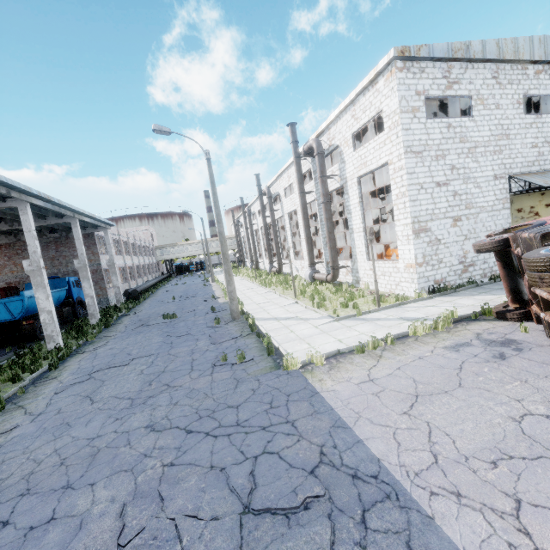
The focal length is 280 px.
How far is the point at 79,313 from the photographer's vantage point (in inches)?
912

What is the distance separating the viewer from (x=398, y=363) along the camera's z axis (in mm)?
7320

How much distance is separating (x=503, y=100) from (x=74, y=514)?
2204 cm

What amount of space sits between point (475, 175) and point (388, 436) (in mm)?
14696

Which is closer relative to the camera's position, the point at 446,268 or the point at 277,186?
the point at 446,268

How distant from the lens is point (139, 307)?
83.5ft

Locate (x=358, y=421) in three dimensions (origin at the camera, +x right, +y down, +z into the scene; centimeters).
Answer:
(162, 283, 532)

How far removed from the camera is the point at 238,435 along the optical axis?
5.47 metres

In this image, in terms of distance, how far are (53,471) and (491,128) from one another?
21.1 m

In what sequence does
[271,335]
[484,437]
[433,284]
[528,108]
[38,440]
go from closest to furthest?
[484,437] < [38,440] < [271,335] < [433,284] < [528,108]

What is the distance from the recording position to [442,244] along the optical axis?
1373 cm

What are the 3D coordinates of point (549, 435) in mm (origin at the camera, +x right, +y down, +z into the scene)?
(4310, 2516, 4316)

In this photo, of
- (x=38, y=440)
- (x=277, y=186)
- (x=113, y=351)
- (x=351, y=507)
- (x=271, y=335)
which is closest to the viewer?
(x=351, y=507)

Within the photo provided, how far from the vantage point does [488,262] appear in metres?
14.6

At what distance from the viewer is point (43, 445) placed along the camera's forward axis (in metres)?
6.16

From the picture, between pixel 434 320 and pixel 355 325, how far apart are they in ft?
9.26

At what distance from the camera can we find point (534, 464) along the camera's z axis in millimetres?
3867

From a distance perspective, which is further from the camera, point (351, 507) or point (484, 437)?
point (484, 437)

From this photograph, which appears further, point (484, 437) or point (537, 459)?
point (484, 437)

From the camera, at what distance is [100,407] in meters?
7.48

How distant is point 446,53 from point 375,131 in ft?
27.7

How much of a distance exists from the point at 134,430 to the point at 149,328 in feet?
34.9

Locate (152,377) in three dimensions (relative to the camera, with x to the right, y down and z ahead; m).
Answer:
(-3.98, 3.34, 8.95)
